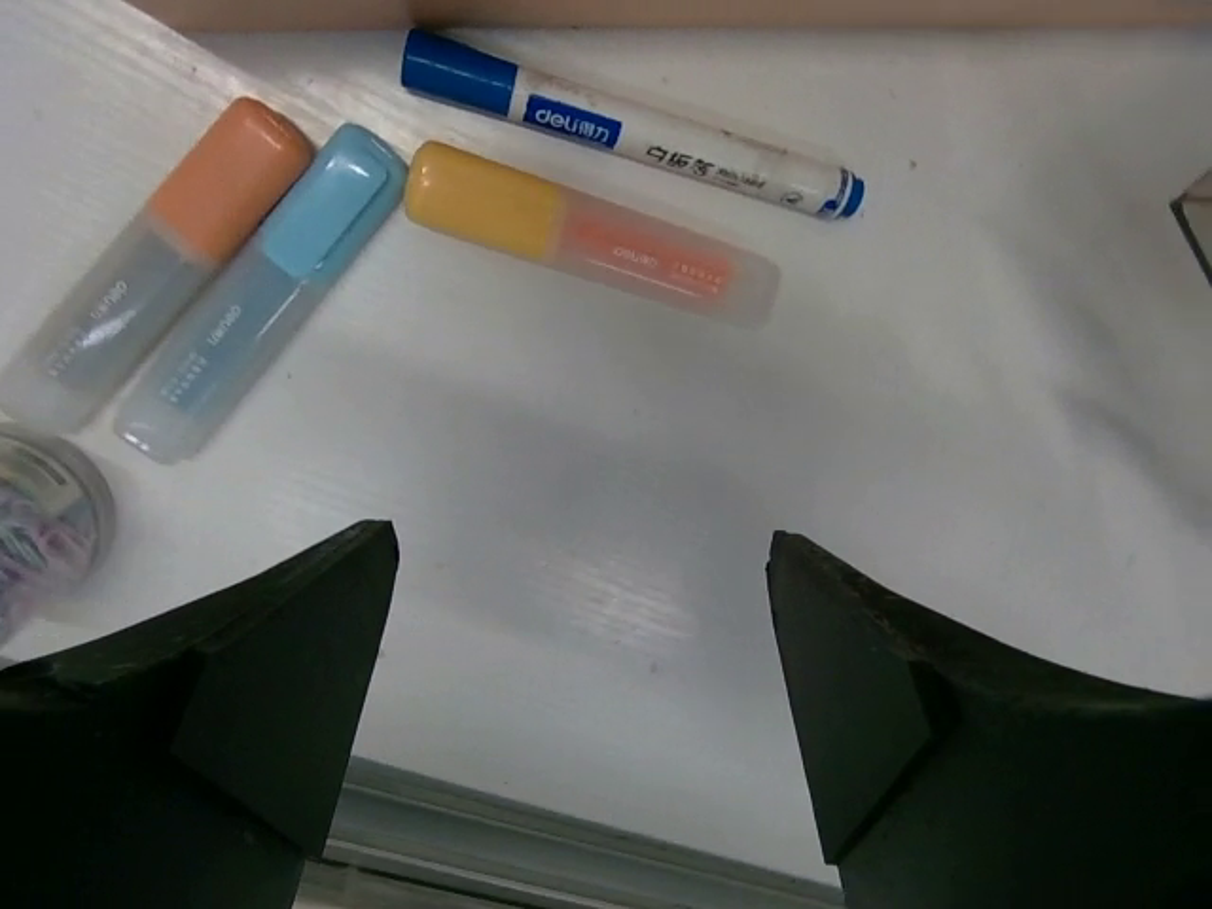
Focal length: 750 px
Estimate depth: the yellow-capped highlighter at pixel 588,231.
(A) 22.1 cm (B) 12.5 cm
A
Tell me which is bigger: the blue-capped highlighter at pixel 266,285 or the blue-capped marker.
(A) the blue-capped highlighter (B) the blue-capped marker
B
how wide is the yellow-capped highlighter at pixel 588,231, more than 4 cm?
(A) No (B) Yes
A
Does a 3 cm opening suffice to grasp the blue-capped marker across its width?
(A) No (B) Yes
B
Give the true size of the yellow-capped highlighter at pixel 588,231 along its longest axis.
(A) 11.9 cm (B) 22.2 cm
A
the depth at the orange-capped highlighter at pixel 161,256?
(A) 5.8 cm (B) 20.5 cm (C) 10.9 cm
B
